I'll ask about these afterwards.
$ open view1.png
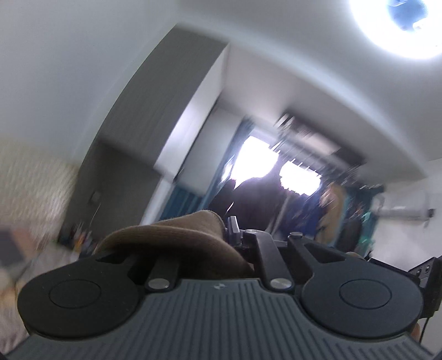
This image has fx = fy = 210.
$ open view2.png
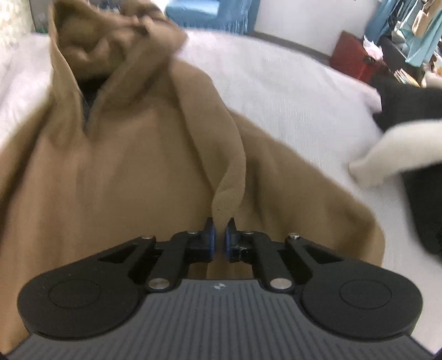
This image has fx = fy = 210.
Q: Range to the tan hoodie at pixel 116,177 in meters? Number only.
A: 0.21
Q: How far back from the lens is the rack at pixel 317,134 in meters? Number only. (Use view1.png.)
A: 2.23
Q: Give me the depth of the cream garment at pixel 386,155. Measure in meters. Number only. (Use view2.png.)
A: 0.21
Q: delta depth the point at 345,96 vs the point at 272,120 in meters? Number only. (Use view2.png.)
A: 0.08
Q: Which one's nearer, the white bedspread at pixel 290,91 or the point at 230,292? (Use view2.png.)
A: point at 230,292
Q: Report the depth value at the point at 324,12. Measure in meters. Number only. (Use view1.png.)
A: 1.09
